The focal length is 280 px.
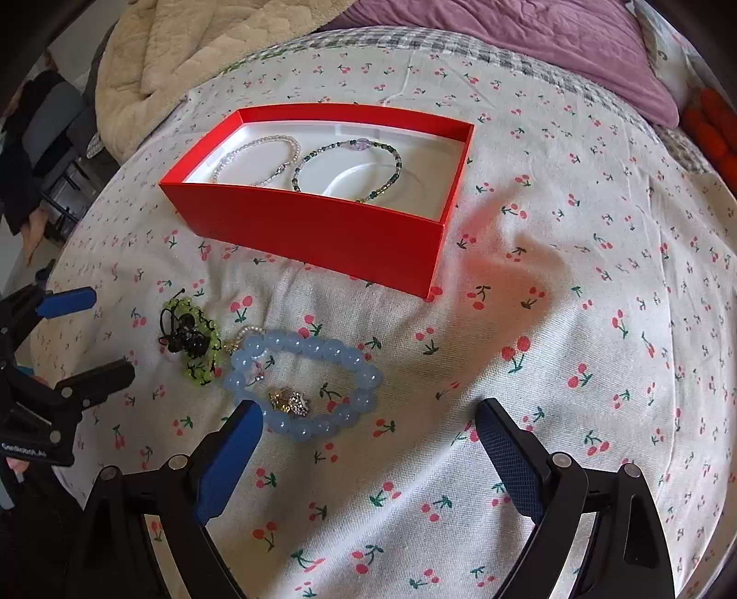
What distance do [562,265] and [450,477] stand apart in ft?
0.410

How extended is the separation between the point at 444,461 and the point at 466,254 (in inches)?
4.45

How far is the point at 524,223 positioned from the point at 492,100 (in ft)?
0.645

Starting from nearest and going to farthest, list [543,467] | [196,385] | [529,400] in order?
1. [543,467]
2. [529,400]
3. [196,385]

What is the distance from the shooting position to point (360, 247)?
4.96 inches

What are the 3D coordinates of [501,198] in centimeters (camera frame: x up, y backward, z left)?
(8.6, -16.6, -9.0)

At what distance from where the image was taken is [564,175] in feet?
0.559

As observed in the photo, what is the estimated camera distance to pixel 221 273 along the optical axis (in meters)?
0.161

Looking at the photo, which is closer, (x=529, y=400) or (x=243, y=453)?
(x=243, y=453)

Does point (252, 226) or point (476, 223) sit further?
point (476, 223)

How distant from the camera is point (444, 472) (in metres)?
0.108

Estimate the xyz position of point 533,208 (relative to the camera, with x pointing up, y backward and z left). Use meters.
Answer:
(0.080, -0.160, -0.112)

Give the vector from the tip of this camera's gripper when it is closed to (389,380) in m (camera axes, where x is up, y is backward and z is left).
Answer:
(0.010, -0.004, -0.008)

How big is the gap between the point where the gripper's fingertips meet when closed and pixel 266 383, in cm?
5.5

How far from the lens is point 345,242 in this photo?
12.7 centimetres

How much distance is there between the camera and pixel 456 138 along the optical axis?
0.137 m

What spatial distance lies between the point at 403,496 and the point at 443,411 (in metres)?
0.040

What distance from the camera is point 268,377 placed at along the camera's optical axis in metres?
0.138

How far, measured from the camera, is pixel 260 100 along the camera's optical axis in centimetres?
22.9

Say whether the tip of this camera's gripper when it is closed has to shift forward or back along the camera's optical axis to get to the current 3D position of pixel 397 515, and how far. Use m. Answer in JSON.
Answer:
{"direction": "back", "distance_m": 0.026}

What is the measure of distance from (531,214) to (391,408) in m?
0.152

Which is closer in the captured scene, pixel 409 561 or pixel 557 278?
pixel 409 561

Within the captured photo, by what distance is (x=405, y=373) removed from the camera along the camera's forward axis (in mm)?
133

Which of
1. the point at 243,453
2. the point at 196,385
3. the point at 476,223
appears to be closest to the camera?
the point at 243,453

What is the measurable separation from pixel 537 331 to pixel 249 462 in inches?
5.93

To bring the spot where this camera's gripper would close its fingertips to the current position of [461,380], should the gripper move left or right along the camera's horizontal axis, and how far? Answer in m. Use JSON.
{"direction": "right", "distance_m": 0.039}

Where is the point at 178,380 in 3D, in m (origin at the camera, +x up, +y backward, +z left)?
(-0.033, -0.139, 0.114)
